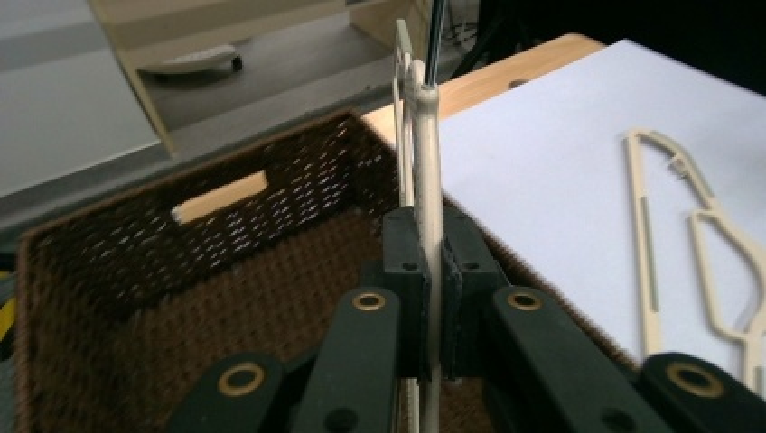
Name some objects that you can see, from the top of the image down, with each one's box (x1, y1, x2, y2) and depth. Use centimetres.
1. white paper sheet: [441, 41, 766, 377]; 48.7 cm
2. brown wicker basket: [14, 114, 490, 433]; 33.1 cm

